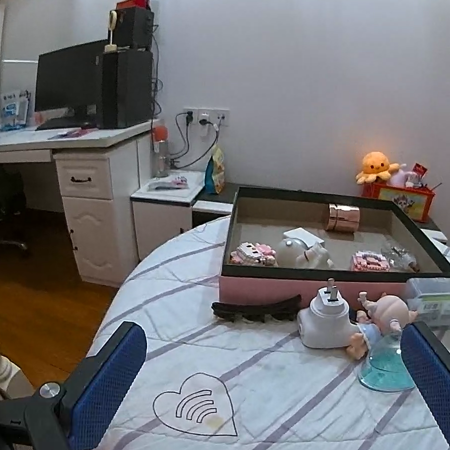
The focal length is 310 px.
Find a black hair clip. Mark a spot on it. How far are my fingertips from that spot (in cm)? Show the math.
Where the fingertips would meet: pixel (270, 315), depth ≈ 13.1 cm
Black hair clip: pixel (256, 310), depth ≈ 31.3 cm
Ahead = object depth − fingertip depth = 31.3 − 13.1 = 18.2 cm
Right of the fingertips ≈ -1.5 cm
Down from the fingertips ≈ 4.3 cm
Straight-line distance = √(ahead² + right² + down²) = √(18.2² + (-1.5)² + 4.3²) = 18.8 cm
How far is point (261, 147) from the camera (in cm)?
154.1
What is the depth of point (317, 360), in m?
0.273
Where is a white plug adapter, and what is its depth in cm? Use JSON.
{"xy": [326, 321], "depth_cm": 27.7}
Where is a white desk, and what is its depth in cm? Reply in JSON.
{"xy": [78, 141], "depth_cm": 102.9}
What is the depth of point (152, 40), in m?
1.263
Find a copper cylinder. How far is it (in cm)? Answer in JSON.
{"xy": [343, 217], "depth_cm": 49.1}
